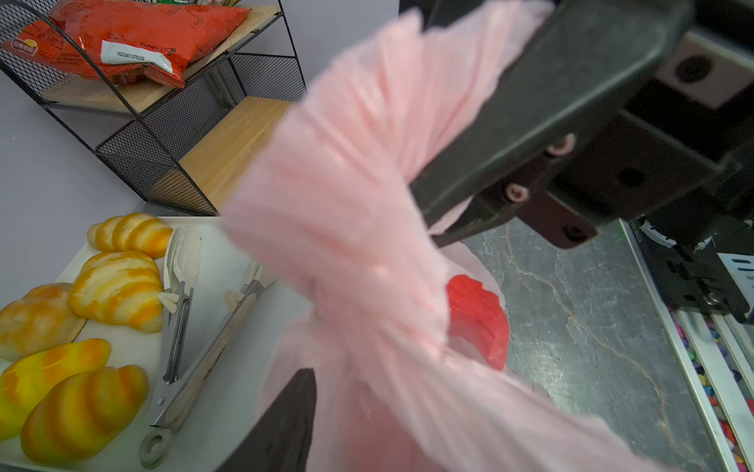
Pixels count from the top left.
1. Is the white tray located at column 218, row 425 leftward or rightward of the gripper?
left
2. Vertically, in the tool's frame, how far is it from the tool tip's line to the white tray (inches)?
down: 6.8
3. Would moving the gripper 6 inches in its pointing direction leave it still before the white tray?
no
